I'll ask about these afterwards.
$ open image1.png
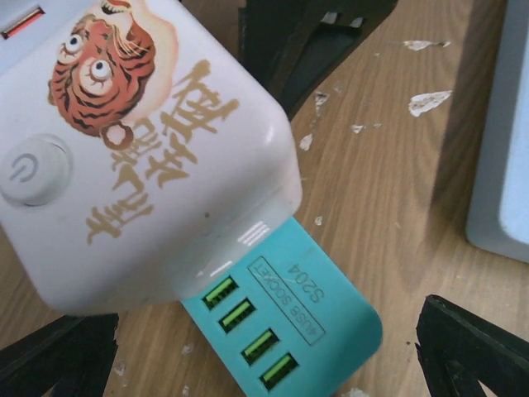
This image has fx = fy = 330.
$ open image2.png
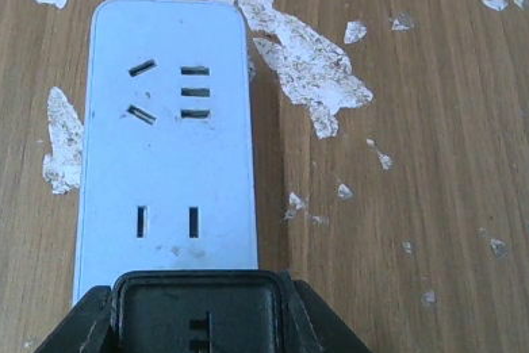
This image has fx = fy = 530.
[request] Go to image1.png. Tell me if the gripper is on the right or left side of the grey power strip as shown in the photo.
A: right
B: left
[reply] B: left
